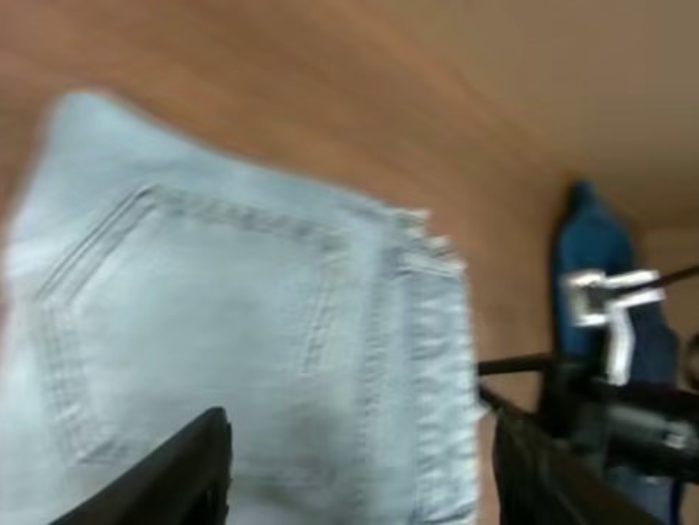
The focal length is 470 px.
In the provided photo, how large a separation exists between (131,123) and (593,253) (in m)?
0.560

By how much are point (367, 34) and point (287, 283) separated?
8.95 inches

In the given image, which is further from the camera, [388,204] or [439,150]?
[439,150]

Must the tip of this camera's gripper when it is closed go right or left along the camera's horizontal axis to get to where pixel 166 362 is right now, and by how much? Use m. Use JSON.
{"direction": "left", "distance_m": 0.095}

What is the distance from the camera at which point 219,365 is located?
0.859ft

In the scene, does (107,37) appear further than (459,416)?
No

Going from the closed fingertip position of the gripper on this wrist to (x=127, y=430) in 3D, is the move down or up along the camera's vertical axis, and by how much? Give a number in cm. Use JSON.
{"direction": "down", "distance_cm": 4.5}

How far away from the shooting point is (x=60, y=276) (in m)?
0.217

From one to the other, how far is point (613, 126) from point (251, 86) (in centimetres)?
43.6

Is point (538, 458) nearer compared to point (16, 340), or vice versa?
point (538, 458)

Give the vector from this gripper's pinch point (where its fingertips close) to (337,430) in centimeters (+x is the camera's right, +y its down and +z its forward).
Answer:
(-1.1, 7.5, 21.1)

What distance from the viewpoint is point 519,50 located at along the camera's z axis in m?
0.430

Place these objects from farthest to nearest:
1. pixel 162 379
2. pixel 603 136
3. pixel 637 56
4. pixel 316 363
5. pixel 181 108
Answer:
pixel 603 136
pixel 637 56
pixel 316 363
pixel 181 108
pixel 162 379

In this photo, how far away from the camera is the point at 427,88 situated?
440 millimetres

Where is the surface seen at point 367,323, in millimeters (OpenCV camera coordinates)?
(13, 43, 336)

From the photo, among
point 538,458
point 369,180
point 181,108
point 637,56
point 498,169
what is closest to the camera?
point 538,458

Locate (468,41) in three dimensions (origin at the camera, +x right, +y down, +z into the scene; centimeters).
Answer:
(10.8, -20.1, 42.6)

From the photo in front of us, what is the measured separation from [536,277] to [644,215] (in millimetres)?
365

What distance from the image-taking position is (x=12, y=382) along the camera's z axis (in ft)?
0.654

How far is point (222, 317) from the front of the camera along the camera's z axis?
0.877 ft

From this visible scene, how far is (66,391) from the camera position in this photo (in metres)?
0.212

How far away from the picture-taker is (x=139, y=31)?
0.259m

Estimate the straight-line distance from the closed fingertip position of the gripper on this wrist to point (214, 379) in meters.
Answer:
0.183

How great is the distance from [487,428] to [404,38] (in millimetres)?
361

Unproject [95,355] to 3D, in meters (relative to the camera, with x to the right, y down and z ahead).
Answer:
(-0.117, 0.043, 0.222)

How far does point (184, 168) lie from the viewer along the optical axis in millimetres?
265

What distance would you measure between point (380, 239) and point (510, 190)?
236mm
